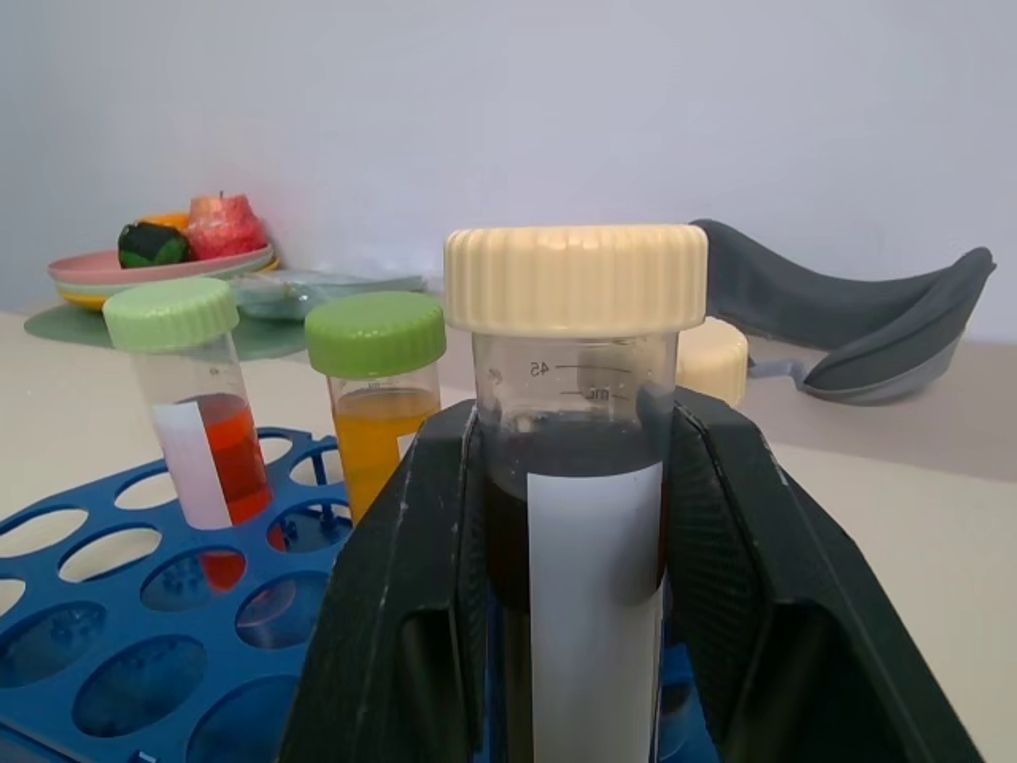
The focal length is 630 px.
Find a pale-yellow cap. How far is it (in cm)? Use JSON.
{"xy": [588, 282], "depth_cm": 6.7}
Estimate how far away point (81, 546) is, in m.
0.192
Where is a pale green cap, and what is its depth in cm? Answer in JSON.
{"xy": [164, 317], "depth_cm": 16.8}
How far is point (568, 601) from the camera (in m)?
0.078
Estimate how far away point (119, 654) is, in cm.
14.4
